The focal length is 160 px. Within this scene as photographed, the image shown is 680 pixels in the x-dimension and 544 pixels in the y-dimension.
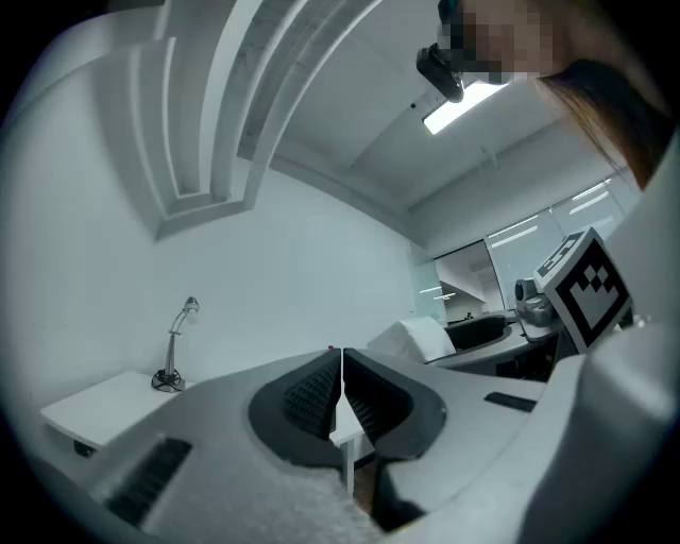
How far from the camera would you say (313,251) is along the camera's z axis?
1.243m

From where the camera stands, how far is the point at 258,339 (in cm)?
81.5

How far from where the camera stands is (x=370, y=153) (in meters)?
2.043

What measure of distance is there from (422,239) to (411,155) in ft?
4.866

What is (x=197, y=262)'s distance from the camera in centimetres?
73.3

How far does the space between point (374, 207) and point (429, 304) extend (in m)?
1.649

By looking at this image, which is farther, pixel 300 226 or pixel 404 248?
pixel 404 248

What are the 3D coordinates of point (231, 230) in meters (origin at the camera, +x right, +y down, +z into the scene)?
(-0.708, -0.269, 0.903)

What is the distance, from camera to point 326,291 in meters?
1.195

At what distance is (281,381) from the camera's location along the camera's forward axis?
2.39 inches

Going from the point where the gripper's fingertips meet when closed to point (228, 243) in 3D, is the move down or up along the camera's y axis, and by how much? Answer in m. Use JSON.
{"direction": "up", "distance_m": 0.226}

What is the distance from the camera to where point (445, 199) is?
2.540 m

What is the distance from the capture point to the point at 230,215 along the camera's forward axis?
36.34 inches

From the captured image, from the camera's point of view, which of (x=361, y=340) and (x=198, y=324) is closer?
(x=198, y=324)

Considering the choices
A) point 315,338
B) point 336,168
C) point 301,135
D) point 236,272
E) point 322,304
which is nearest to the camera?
point 236,272

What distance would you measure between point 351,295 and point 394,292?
2.076ft

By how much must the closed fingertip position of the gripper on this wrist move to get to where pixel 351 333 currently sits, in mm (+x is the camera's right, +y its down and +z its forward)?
(74, 430, 1096)

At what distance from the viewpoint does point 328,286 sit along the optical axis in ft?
4.008

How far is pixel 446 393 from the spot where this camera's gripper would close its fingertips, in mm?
73

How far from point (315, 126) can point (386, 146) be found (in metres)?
1.038

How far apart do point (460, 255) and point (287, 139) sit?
4.081m

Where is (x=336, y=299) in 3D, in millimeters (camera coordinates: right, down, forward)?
(-34, 213, 1223)

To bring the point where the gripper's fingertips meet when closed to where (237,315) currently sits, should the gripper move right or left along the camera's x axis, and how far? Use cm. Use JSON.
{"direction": "left", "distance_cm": 58.4}

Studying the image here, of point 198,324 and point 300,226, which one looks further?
point 300,226

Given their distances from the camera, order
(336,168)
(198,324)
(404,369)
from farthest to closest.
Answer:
(336,168), (198,324), (404,369)

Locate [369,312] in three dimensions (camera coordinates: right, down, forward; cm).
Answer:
(25.3, 36.8, 138.3)

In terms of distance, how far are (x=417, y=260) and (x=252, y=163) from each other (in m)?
2.290
